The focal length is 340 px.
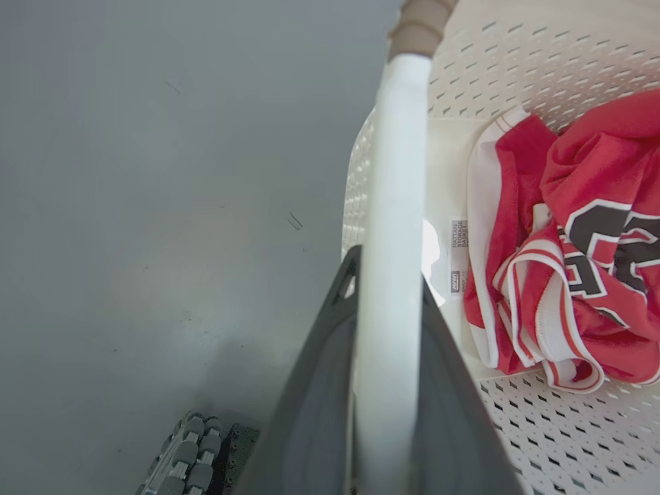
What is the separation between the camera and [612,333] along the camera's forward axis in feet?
0.572

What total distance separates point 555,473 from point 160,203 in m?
0.270

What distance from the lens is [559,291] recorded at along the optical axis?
0.524ft

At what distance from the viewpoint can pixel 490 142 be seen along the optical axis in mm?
190

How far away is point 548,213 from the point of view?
0.538 feet

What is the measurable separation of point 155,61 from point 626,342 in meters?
0.331

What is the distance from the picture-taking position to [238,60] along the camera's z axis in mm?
213

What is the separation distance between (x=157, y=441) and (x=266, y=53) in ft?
0.885

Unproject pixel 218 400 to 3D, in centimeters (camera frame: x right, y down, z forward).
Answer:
(-7.5, 10.5, 24.1)

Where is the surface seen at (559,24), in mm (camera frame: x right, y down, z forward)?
(89, -88, 116)

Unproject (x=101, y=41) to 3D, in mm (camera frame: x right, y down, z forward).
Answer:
(-139, -125, 209)

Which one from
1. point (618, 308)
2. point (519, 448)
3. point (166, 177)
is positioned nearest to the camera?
point (618, 308)

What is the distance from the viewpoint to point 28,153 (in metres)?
0.217

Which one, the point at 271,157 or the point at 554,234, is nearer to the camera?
the point at 554,234

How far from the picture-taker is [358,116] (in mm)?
219

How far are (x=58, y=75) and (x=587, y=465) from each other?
37.2 centimetres

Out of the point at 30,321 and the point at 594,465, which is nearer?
the point at 594,465

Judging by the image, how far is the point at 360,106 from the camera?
218 mm

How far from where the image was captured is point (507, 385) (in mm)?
217

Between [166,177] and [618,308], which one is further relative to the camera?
[166,177]

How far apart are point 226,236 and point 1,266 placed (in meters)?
0.141

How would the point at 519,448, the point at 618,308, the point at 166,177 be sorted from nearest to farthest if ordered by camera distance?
the point at 618,308
the point at 519,448
the point at 166,177

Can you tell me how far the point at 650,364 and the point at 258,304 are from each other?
251 millimetres
